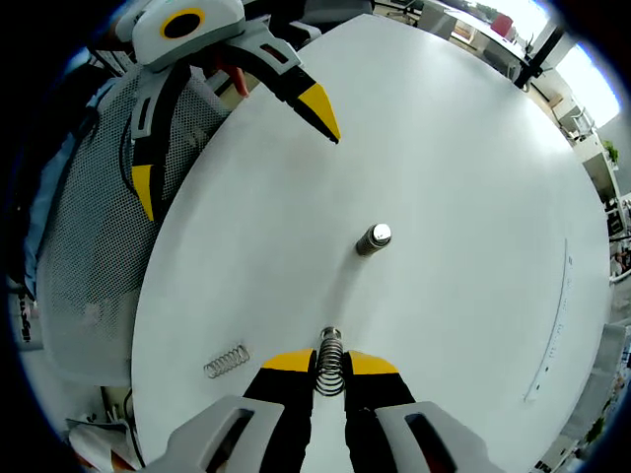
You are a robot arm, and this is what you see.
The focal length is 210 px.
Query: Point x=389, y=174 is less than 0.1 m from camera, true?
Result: no
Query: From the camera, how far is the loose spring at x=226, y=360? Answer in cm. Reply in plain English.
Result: The camera is separated from the loose spring at x=226, y=360 by 16.7 cm.
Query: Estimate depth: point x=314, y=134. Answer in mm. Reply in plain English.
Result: In this image, the depth of point x=314, y=134 is roughly 201 mm.
